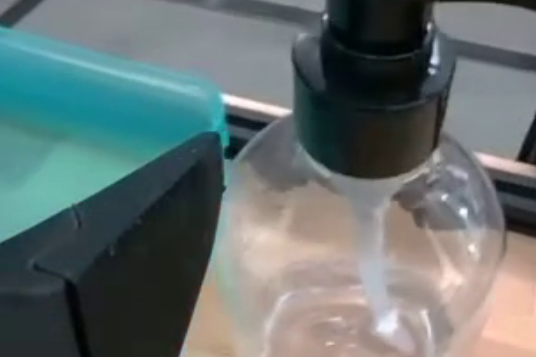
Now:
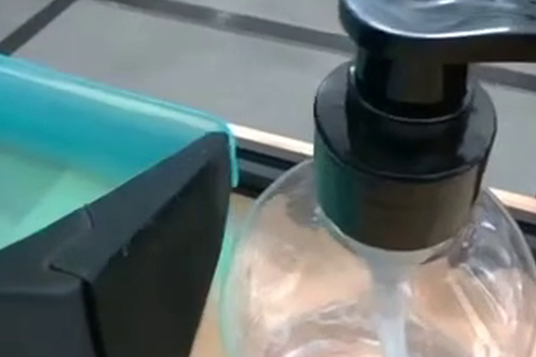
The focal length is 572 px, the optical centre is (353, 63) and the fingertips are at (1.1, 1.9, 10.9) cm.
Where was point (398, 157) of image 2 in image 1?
[368, 93]
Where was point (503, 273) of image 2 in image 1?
[468, 210]
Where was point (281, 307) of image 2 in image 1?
[272, 252]
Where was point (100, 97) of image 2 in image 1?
[95, 68]
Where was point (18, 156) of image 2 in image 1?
[15, 125]
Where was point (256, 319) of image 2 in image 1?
[250, 263]
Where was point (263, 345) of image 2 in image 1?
[258, 287]
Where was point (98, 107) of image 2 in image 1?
[94, 78]
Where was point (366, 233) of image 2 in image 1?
[342, 164]
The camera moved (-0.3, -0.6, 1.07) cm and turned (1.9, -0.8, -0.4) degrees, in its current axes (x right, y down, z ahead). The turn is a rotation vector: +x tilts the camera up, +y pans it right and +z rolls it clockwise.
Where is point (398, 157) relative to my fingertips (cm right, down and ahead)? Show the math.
In image 1: (368, 93)
Lens distortion: small
Without the rotation = (368, 93) rotated by (-1.9, 0.8, 0.4) degrees = (376, 112)
Shift in y = 112 - 157 = -45 px
Pixels from centre = 112 - 63 = 49 px
Depth = (focal length * move down - pixels from centre * move ahead) / shift = (572 * (-0.6) - 49 * 1.07) / (-45) = (-343.2 - 52.43) / (-45) = -395.63 / (-45) = 8.8 cm
Right of the camera = (x - centre x) * depth / focal length = (398 - 353) * 8.8 / 572 = 0.7 cm
Down from the camera = (y - centre y) * depth / focal length = (157 - 63) * 8.8 / 572 = 1.4 cm
Offset = (right, down, depth) - fingertips = (0.7, 1.4, 8.8) - (1.1, 1.9, 10.9) = (-0.4, -0.5, -2.1) cm
Between the fingers? maybe
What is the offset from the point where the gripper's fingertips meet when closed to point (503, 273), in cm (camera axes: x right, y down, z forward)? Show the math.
In image 1: (468, 210)
Lens distortion: small
Without the rotation = (468, 210) rotated by (-1.9, 0.8, 0.4) degrees = (476, 232)
Shift in y = 232 - 273 = -41 px
Pixels from centre = 232 - 63 = 169 px
Depth = (focal length * move down - pixels from centre * move ahead) / shift = (572 * (-0.6) - 169 * 1.07) / (-41) = (-343.2 - 180.83) / (-41) = -524.03 / (-41) = 12.8 cm
Right of the camera = (x - centre x) * depth / focal length = (503 - 353) * 12.8 / 572 = 3.4 cm
Down from the camera = (y - centre y) * depth / focal length = (273 - 63) * 12.8 / 572 = 4.7 cm
Offset = (right, down, depth) - fingertips = (3.4, 4.7, 12.8) - (1.1, 1.9, 10.9) = (2.3, 2.8, 1.9) cm
Between the fingers? no
